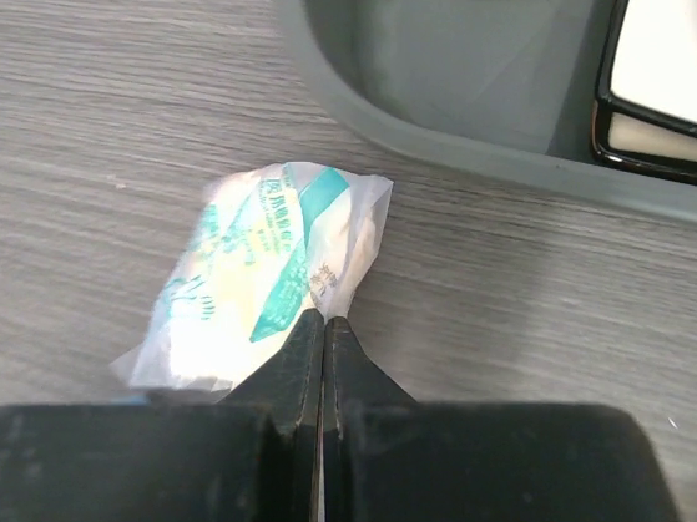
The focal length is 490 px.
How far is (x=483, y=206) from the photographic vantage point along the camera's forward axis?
0.187 metres

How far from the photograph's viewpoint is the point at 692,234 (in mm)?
172

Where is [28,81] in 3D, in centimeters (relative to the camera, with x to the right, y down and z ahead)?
(-15.8, -8.9, 23.5)

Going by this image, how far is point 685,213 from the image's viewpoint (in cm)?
11.6

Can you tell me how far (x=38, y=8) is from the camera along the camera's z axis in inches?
9.32

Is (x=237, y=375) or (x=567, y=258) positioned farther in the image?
(x=567, y=258)

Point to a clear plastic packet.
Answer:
(257,275)

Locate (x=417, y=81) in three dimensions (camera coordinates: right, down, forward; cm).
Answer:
(2.6, -7.0, 19.1)

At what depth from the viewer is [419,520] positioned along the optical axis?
0.029m

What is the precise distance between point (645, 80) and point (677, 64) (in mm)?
10

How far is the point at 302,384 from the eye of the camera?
9.0cm

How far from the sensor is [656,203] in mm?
117

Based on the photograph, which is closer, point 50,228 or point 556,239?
point 556,239

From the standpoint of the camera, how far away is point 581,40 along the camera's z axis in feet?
0.593

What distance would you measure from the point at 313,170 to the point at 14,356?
7.11 inches

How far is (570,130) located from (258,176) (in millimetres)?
113

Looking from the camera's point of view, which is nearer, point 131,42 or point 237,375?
point 237,375

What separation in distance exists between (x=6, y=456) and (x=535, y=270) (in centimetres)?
17.7
